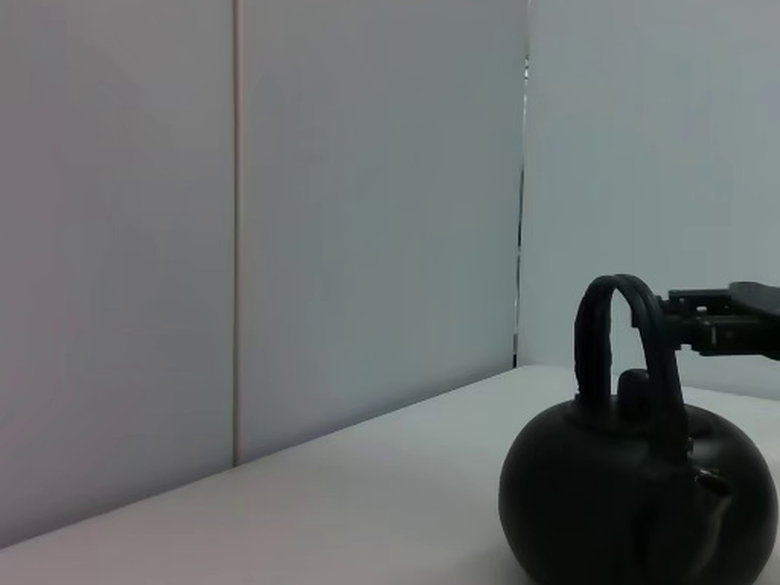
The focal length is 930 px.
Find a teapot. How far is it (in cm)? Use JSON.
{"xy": [637, 503], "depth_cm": 40.0}
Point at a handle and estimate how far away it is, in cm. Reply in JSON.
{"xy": [661, 395], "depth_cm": 40.7}
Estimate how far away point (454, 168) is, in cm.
83.8
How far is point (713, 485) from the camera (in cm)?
39.4
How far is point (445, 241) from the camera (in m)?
0.835
